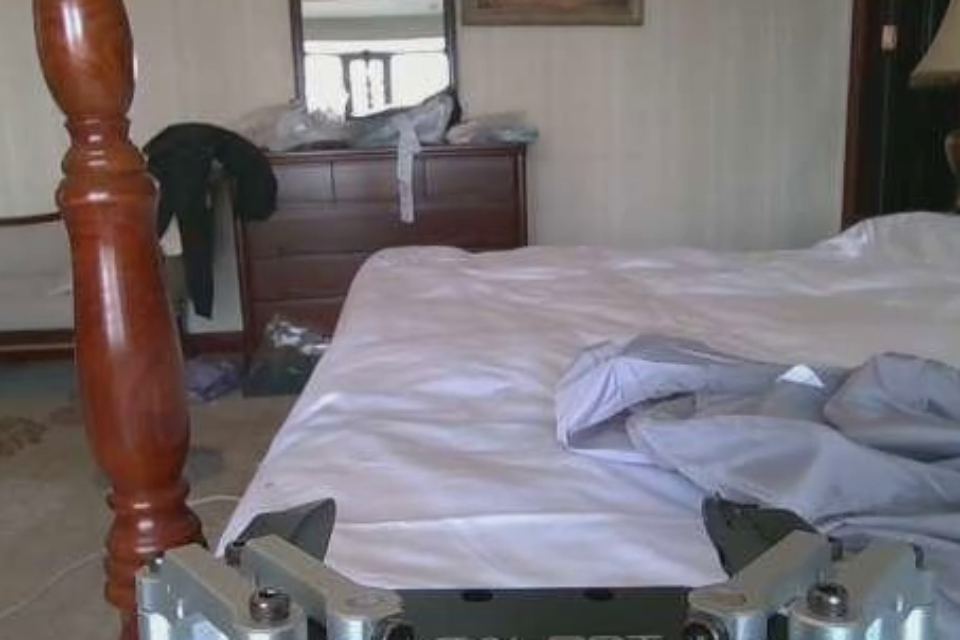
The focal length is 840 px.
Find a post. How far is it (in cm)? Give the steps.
Position in the image: (102, 227)
Edge pixels: (72, 267), (158, 256)
Apparent span = √((158 − 72)² + (267 − 256)²) = 87 px
Real span ≈ 7.5 cm
Depth = focal length × real span ÷ apparent span = 840 × 7.5 ÷ 87 = 72.4 cm
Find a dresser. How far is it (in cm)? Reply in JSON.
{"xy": [378, 219], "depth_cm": 333.0}
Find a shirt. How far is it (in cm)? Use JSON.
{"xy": [855, 454], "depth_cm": 44.6}
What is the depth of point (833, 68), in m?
3.85
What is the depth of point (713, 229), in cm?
395.9
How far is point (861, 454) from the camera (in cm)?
44.7
